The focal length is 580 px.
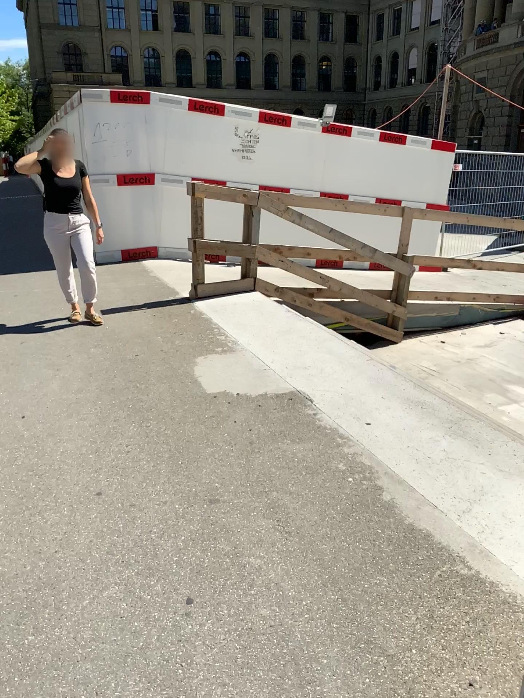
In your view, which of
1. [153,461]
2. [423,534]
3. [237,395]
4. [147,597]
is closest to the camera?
[147,597]

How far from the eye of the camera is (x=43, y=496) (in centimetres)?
245

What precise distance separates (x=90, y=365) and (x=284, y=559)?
7.71 feet

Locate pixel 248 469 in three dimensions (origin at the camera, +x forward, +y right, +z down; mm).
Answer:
(2627, -66, 550)

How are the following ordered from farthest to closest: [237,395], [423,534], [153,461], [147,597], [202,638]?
[237,395] → [153,461] → [423,534] → [147,597] → [202,638]

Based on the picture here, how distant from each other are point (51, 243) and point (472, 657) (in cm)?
432

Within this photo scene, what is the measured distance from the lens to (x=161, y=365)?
391cm

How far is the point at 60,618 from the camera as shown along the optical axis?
71.3 inches

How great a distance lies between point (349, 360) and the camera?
12.7ft

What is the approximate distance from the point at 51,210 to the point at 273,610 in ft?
12.8

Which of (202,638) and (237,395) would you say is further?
(237,395)

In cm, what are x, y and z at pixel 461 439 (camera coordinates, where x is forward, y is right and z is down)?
(282, 96, 45)

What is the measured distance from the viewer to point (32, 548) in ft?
7.01

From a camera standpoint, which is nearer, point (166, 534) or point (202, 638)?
point (202, 638)

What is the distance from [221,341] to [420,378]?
1514 millimetres

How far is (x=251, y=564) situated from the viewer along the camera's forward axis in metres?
2.02

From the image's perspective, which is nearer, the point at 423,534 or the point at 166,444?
the point at 423,534

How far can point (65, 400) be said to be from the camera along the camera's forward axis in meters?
3.38

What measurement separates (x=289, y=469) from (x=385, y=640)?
999 millimetres

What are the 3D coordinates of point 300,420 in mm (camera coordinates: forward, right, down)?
(3078, 196, 386)

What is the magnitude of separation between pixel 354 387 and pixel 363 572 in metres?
1.59

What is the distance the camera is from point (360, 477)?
2533 millimetres

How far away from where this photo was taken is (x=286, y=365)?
382 centimetres
